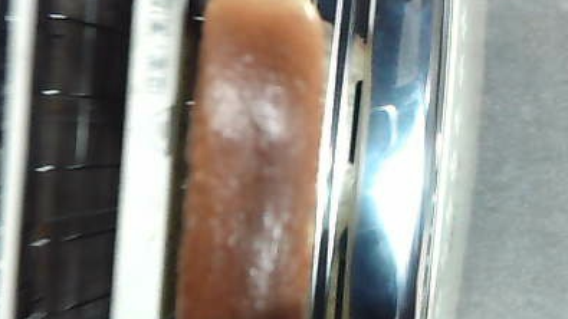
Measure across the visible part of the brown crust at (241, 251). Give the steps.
Real size ≈ 1.7 cm
Edges: (180, 246), (309, 257)
Apparent size = √((309 − 180)² + (257 − 246)²) = 129 px
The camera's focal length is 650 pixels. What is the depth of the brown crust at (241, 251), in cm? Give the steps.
Distance = focal length × real size / apparent size = 650 × 1.7 / 129 = 8.6 cm
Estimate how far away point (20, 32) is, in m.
0.212
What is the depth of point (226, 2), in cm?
8.5
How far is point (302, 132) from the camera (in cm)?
8.2
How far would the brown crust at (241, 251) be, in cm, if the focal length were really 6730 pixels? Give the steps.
Distance = focal length × real size / apparent size = 6730 × 1.7 / 129 = 88.7 cm
